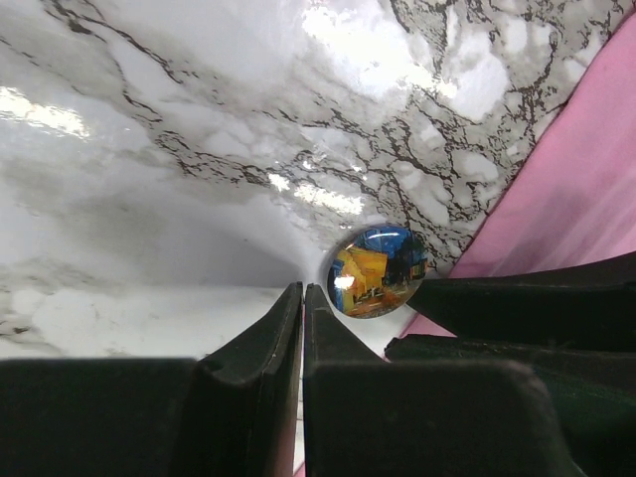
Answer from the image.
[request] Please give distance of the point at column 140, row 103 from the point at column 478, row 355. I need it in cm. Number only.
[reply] 13.1
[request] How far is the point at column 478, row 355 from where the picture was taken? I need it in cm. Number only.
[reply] 13.3
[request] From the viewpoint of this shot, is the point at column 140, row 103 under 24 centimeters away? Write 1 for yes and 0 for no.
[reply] 1
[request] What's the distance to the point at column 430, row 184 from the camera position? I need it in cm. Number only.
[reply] 14.9
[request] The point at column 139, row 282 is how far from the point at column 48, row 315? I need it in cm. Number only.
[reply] 3.1
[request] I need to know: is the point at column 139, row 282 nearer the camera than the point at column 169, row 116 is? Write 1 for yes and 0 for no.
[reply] 0
